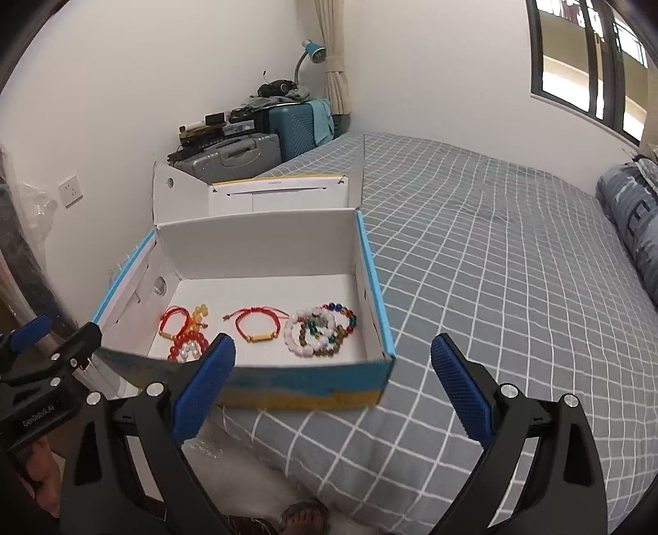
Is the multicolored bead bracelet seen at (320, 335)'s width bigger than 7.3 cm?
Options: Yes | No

Yes

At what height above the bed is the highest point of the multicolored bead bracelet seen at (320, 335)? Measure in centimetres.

1.7 cm

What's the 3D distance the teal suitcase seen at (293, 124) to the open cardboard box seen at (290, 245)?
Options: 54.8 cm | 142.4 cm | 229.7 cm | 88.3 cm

88.3 cm

